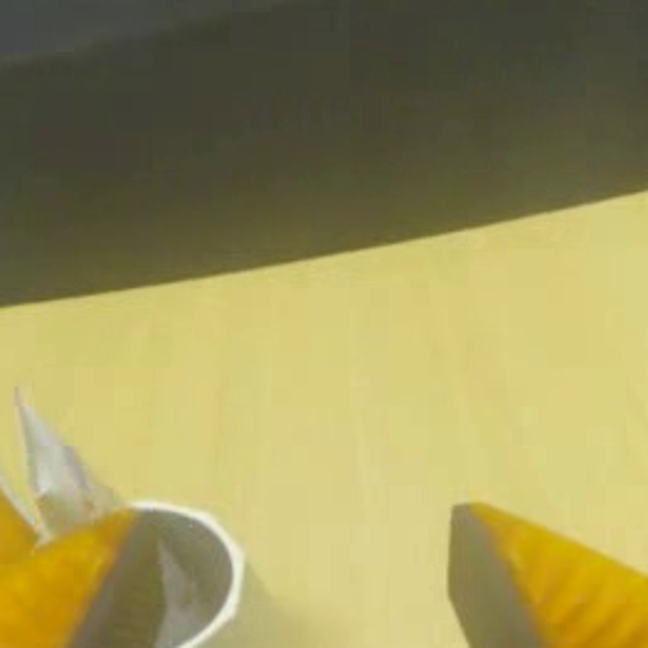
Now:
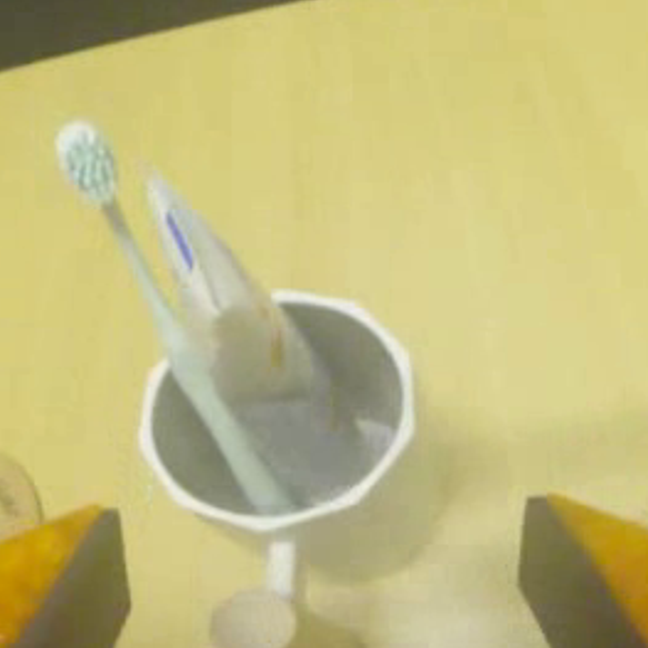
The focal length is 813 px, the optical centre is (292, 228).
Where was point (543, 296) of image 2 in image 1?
[410, 540]
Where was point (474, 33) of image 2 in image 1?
[391, 298]
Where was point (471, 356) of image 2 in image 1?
[332, 592]
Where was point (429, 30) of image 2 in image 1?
[351, 295]
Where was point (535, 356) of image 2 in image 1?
[394, 594]
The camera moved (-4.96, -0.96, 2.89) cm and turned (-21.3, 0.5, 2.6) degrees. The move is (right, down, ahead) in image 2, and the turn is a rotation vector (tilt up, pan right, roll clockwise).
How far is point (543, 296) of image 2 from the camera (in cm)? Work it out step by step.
In image 1: (410, 540)
Lens distortion: too large to triangulate
Estimated depth ≈ 30.5 cm
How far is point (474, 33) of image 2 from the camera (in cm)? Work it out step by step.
In image 1: (391, 298)
Lens distortion: too large to triangulate
Estimated depth ≈ 44.2 cm
